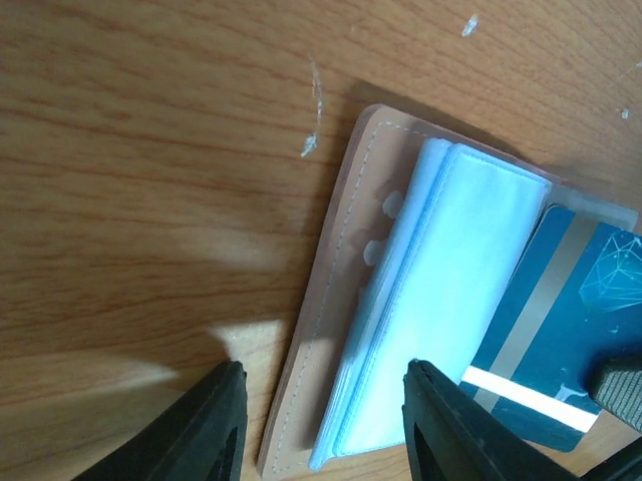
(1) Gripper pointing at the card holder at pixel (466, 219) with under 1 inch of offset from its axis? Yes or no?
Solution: no
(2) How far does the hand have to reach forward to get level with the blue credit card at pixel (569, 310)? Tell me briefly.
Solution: Approx. 1.6 inches.
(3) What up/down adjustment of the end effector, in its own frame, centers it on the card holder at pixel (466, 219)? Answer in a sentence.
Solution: It's 1.2 inches up.
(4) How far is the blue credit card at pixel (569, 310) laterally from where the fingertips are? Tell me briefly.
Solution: 3.3 inches to the right, approximately.
